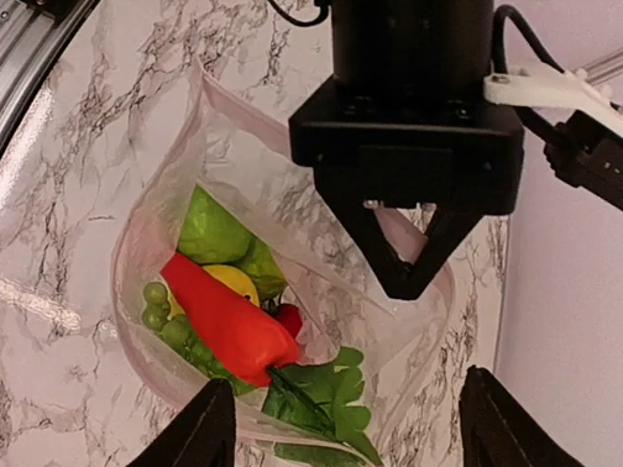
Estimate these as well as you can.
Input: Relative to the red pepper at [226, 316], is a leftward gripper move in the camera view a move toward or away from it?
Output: toward
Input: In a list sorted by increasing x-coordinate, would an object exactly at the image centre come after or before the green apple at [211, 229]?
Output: after
